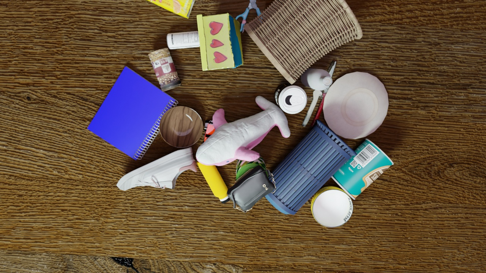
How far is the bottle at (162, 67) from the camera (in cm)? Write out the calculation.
Opposite edges: (157, 49), (172, 88)
Physical span ≈ 11.1 cm
Span in pixels = √((172 - 157)² + (88 - 49)²) = 42 px
Focal length ≈ 350 px
Depth = focal length × physical span / span in pixels = 350 × 11.1 / 42 = 92.5 cm
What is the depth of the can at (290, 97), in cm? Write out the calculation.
Opposite edges: (274, 98), (307, 98)
Physical span ≈ 8.6 cm
Span in pixels = 307 - 274 = 33 px
Depth = focal length × physical span / span in pixels = 350 × 8.6 / 33 = 91.2 cm
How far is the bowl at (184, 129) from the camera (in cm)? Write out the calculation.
Opposite edges: (159, 127), (203, 127)
Physical span ≈ 12.2 cm
Span in pixels = 203 - 159 = 44 px
Depth = focal length × physical span / span in pixels = 350 × 12.2 / 44 = 97.0 cm
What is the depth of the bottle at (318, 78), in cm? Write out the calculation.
Opposite edges: (300, 79), (332, 79)
Physical span ≈ 7.9 cm
Span in pixels = 332 - 300 = 32 px
Depth = focal length × physical span / span in pixels = 350 × 7.9 / 32 = 86.4 cm
